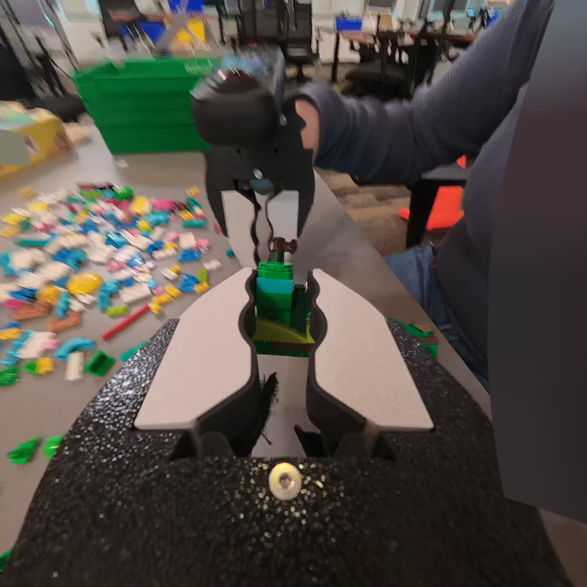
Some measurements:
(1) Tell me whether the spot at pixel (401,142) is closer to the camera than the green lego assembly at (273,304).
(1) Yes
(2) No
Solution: 2
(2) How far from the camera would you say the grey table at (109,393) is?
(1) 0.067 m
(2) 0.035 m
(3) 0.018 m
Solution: 1
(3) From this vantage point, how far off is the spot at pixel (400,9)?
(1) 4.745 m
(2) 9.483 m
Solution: 1
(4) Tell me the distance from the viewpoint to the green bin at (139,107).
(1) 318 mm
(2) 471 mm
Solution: 2
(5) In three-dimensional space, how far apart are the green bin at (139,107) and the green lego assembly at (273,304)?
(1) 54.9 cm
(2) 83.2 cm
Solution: 1
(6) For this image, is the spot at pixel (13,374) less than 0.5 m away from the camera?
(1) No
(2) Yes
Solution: 2
